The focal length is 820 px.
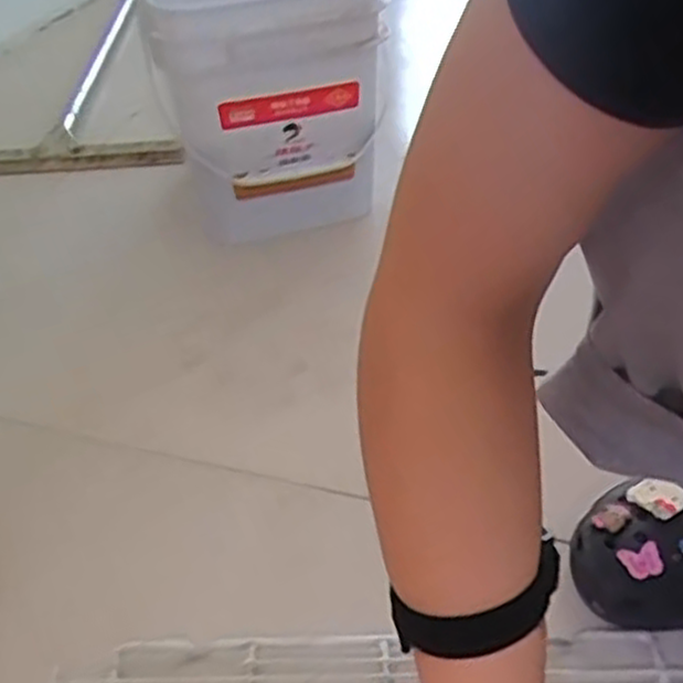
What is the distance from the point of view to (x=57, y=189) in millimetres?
1074

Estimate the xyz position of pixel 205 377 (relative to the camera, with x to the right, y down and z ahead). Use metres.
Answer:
(-0.130, 0.035, 0.792)

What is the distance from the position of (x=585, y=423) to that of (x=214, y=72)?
22.38 inches

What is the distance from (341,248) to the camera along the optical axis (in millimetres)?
918

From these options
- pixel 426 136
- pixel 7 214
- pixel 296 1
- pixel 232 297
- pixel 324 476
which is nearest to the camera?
pixel 426 136

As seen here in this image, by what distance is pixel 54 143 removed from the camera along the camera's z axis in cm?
109.8

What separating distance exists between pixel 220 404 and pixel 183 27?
36.3cm

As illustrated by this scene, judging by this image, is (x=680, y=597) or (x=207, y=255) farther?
(x=207, y=255)

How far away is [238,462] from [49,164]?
0.59 meters

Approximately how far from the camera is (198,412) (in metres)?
0.75

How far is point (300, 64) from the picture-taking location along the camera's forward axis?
82.4 centimetres

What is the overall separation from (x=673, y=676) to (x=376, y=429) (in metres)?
0.33

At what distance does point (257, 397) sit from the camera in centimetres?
76.2

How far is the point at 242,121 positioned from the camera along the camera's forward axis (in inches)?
33.18

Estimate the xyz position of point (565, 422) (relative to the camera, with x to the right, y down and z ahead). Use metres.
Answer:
(0.104, 0.037, 0.384)

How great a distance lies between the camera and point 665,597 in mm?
560

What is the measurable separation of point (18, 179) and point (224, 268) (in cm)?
38.2

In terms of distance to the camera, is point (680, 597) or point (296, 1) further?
point (296, 1)

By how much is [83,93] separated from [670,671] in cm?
104.9

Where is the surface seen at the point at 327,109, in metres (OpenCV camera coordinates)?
(-0.015, -0.248, 0.875)

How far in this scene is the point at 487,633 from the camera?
0.36 m

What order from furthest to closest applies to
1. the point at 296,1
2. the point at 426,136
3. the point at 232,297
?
the point at 232,297, the point at 296,1, the point at 426,136
